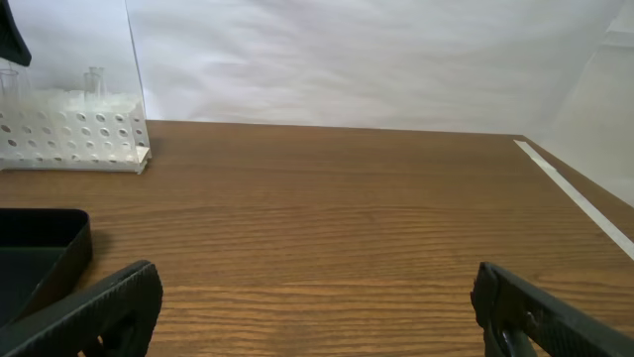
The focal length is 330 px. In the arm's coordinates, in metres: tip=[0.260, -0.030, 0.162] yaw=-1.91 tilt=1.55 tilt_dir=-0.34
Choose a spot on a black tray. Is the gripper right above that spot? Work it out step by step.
Black tray: at (45, 243)
Where the gripper would land: below the image
Offset right in the image ≈ -0.257 m
Offset up in the image ≈ 0.168 m
Image right, in the arm's axes = (cos(yaw), sin(yaw)) = (cos(-1.91), sin(-1.91)) = (-0.333, -0.943)
Image up, in the arm's axes = (-sin(yaw), cos(yaw)) = (0.943, -0.333)
Move = offset right * image right + offset up * image up = -0.257 * (-0.333, -0.943) + 0.168 * (0.943, -0.333) = (0.244, 0.186) m
Target = tip + move = (0.260, -0.030) + (0.244, 0.186) = (0.504, 0.156) m
Distance to move = sqrt(0.244^2 + 0.186^2) = 0.307 m
Lined up (within 0.02 m)? 0.307 >= 0.02, so no
